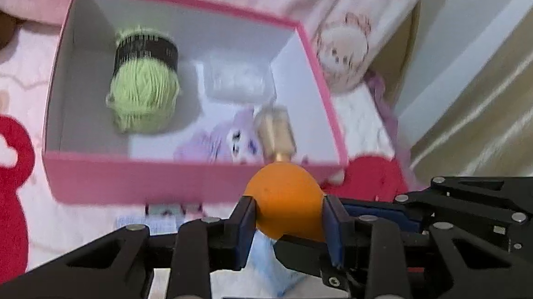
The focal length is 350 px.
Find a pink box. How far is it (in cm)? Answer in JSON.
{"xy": [191, 173], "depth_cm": 28.6}
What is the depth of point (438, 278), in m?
0.07
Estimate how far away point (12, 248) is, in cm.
22.7
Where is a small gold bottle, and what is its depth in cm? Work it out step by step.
Pixel: (276, 132)
Endpoints: (258, 139), (292, 130)
Size in pixels = sqrt((292 - 258)^2 + (139 - 130)^2) = 35 px
Actual size: about 4.2 cm
Depth = focal length * actual size / size in pixels = 350 * 4.2 / 35 = 42.0 cm
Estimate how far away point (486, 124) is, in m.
0.70
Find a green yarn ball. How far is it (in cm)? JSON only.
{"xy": [144, 92], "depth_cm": 31.8}
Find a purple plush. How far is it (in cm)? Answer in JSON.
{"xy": [222, 142], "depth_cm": 38.6}
